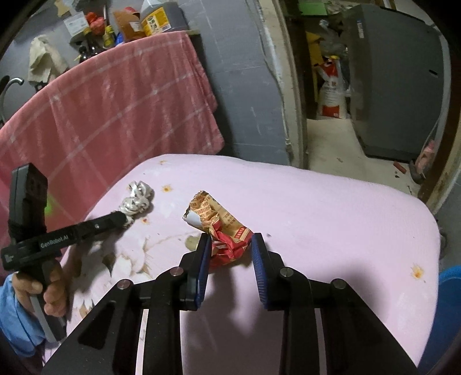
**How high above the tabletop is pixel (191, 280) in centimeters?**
5.3 centimetres

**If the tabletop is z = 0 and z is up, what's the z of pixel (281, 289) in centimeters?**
4.1 centimetres

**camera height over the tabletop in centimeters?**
12.5 centimetres

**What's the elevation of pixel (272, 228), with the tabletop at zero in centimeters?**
0.0 centimetres

